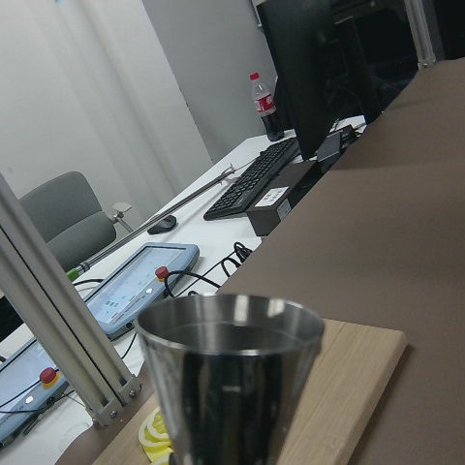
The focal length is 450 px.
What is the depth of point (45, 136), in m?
2.596
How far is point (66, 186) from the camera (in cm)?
225.2
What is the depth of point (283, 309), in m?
0.247
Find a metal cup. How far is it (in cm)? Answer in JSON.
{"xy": [231, 357], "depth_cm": 17.8}
